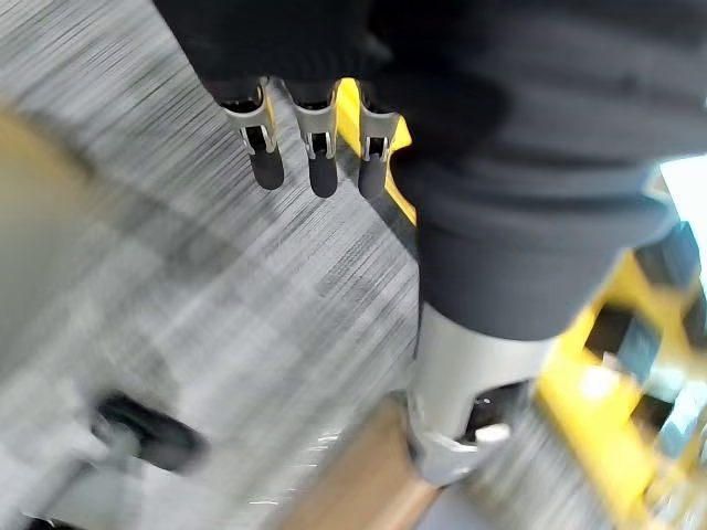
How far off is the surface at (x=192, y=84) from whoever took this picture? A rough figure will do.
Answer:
0.54 m
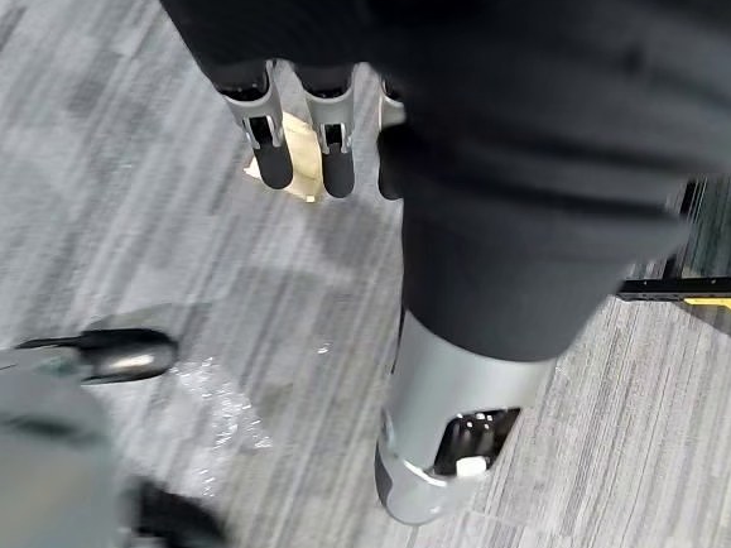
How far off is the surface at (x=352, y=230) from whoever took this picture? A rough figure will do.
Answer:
0.65 m
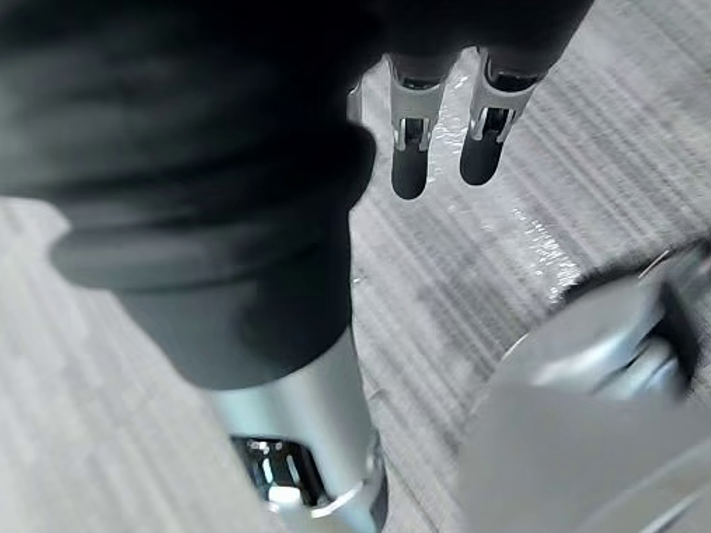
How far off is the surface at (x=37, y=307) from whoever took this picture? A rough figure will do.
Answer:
0.87 m
